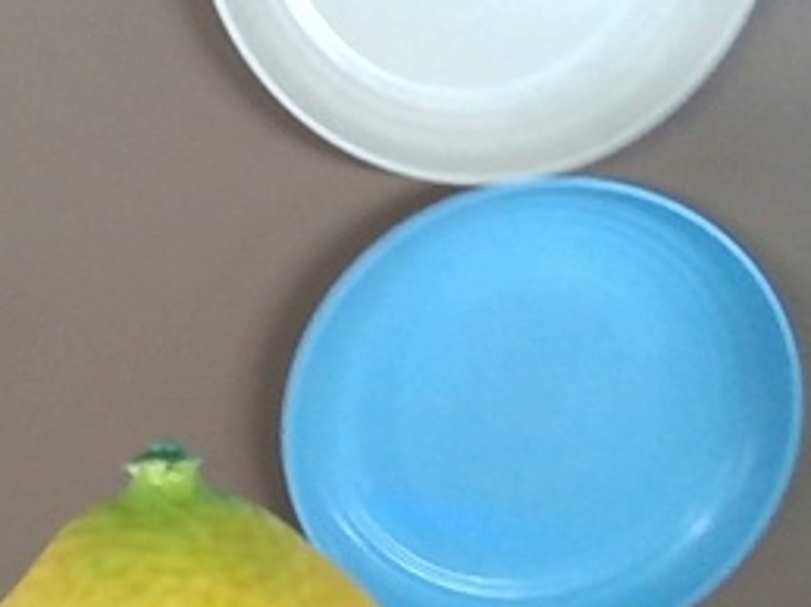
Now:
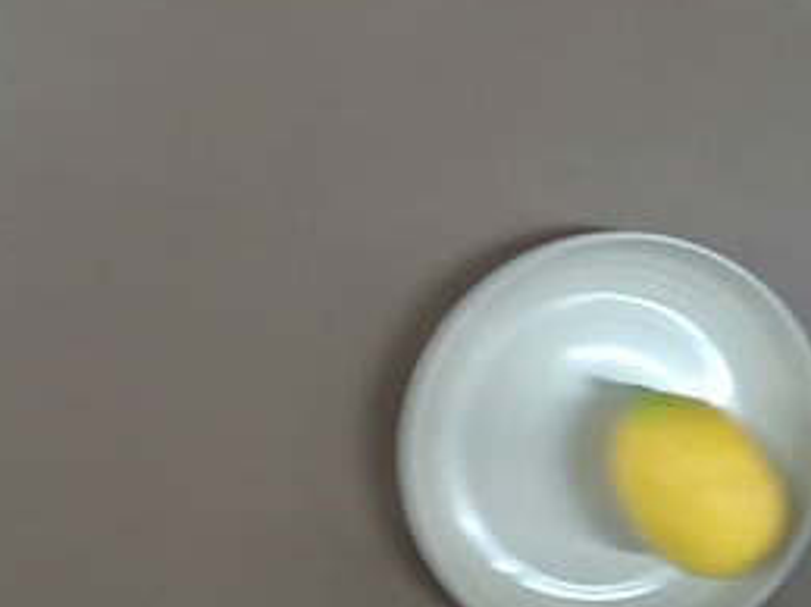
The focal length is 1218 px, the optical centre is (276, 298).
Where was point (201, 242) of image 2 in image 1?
out of view
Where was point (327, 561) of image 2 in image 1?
[150, 113]
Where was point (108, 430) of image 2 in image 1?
out of view
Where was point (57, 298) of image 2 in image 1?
out of view
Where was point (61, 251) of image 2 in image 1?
out of view
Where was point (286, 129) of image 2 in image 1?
out of view
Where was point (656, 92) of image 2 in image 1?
out of view
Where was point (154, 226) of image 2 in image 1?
out of view
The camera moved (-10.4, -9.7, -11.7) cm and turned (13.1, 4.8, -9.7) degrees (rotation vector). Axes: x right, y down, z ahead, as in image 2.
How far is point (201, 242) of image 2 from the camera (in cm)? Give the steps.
Match in image 1: out of view, so can't triangulate
Depth ≈ 54.7 cm
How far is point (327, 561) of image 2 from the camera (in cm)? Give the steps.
Match in image 1: (150, 113)
Lens distortion: small
Without the rotation = (150, 113) rotated by (-13.1, -4.8, 9.7) degrees = (57, 364)
Disparity in x = 57 - 327 = -270 px
Pixels from centre = 57 - 276 = -219 px
Depth = (focal length × move right - pixels from centre × move ahead) / disparity = (1218 × (-10.4) - (-219) × (-11.7)) / (-270) = (-12667.2 - 2562.3) / (-270) = -15229.5 / (-270) = 56.4 cm
